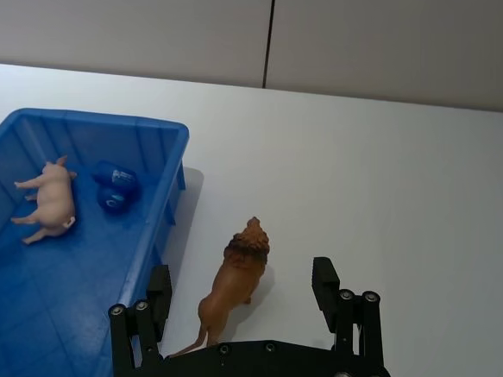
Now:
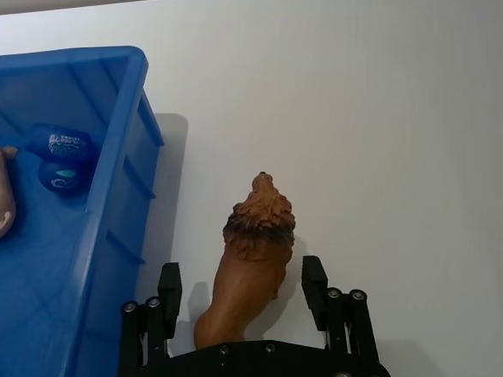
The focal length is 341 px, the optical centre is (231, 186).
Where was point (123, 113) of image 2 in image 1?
[172, 166]
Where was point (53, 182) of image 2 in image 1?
[108, 202]
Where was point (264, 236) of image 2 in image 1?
[250, 254]
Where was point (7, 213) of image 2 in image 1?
[72, 217]
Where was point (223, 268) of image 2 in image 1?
[221, 271]
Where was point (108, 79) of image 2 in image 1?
[159, 140]
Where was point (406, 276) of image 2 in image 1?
hidden
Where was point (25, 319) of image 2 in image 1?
[74, 293]
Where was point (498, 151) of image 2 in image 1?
[409, 231]
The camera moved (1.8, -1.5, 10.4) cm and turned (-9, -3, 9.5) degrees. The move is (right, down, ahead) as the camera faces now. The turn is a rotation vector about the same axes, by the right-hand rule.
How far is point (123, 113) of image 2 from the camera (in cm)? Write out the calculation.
Match in image 1: (172, 166)
Lens distortion: small
With the camera's turn undone = (172, 166) rotated by (9, 3, -9.5) degrees = (182, 121)
Parallax in x = 182 - 123 = 59 px
Pixels from centre = 182 - 231 = -49 px
Depth = (focal length * move right - pixels from centre * move ahead) / parallax = (341 * 1.8 - (-49) * 10.4) / 59 = (613.8 - (-509.6)) / 59 = 1123.4 / 59 = 19.0 cm
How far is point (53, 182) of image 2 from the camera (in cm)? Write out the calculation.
Match in image 1: (108, 202)
Lens distortion: small
With the camera's turn undone = (108, 202) rotated by (9, 3, -9.5) degrees = (128, 167)
Parallax in x = 128 - 53 = 75 px
Pixels from centre = 128 - 231 = -103 px
Depth = (focal length * move right - pixels from centre * move ahead) / parallax = (341 * 1.8 - (-103) * 10.4) / 75 = (613.8 - (-1071.2)) / 75 = 1685 / 75 = 22.5 cm
